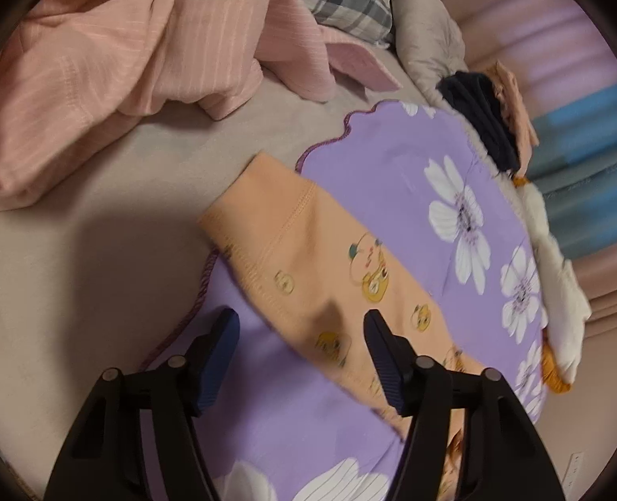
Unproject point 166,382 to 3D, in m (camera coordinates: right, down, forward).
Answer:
(-0.045, 0.042, 0.060)

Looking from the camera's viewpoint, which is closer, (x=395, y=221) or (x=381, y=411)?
(x=381, y=411)

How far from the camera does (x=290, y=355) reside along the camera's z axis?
0.126 meters

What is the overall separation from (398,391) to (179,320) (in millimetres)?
97

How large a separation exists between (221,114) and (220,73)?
53mm

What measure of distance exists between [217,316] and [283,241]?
0.179 ft

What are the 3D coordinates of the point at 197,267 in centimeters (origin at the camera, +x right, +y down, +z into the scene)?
(-5.5, 0.8, 11.2)

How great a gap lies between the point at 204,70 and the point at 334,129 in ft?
0.472

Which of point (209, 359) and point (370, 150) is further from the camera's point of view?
point (370, 150)

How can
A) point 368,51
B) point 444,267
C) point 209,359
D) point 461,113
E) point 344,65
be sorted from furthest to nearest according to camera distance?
1. point 461,113
2. point 444,267
3. point 344,65
4. point 368,51
5. point 209,359

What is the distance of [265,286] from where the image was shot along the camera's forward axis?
12.5 cm

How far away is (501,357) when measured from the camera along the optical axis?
346 mm

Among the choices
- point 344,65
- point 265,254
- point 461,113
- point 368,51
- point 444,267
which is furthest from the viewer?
point 461,113

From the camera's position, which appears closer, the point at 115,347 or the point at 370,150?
the point at 115,347

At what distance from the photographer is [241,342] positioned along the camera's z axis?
11.3 cm

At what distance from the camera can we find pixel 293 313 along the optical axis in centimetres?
12.9

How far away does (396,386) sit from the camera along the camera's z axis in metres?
0.071

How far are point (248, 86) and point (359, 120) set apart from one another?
0.132 metres

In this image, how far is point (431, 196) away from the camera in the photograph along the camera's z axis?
0.913 feet

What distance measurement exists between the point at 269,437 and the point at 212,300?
0.269ft

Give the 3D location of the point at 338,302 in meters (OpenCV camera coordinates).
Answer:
(0.018, 0.032, 0.148)

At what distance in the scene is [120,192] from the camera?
96mm

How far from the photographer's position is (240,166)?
0.140 metres
